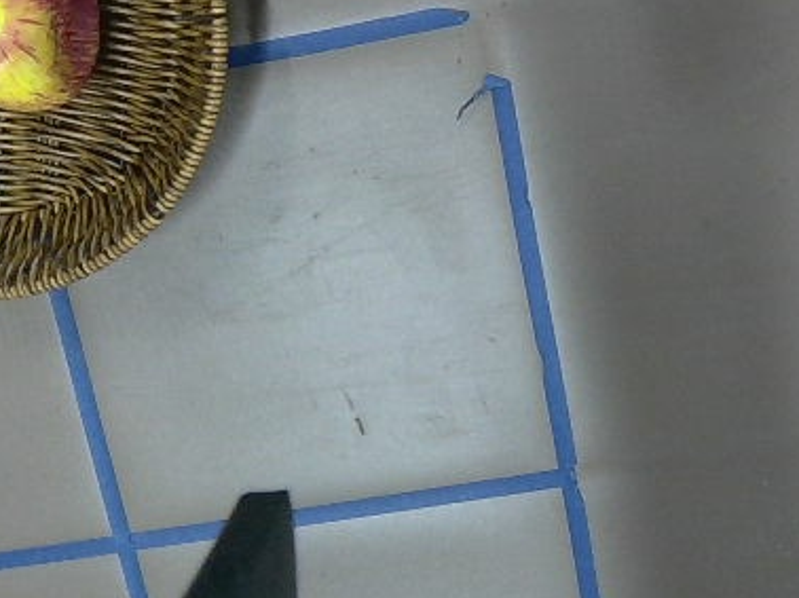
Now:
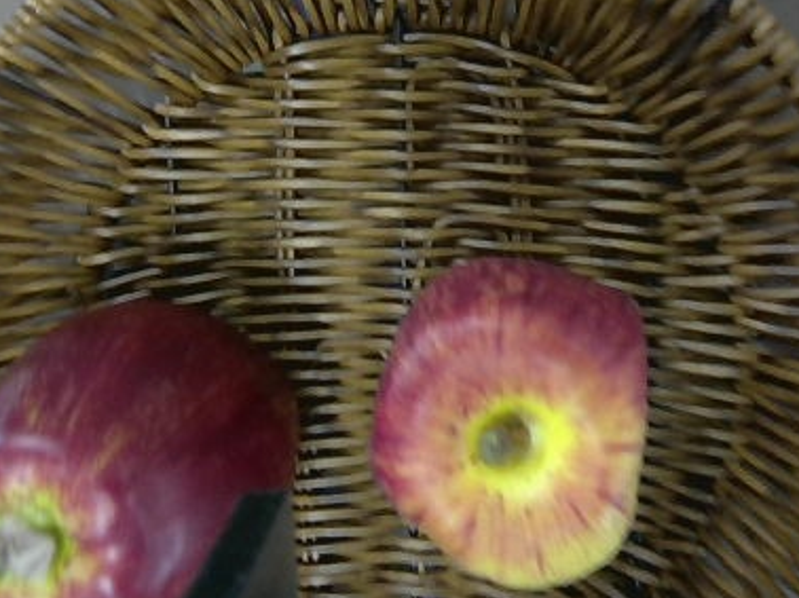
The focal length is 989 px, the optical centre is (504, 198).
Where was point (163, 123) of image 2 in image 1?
out of view
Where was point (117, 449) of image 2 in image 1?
out of view
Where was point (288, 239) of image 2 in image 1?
out of view
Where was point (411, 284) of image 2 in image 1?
out of view
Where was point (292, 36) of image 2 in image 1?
out of view
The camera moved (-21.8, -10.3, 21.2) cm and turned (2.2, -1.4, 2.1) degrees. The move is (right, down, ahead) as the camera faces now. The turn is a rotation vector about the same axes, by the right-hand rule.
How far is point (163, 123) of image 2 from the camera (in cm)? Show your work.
Same point in image 1: out of view, so can't triangulate
Estimated depth ~ 28.1 cm
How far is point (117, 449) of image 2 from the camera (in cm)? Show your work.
Same point in image 1: out of view, so can't triangulate
Estimated depth ~ 22.5 cm
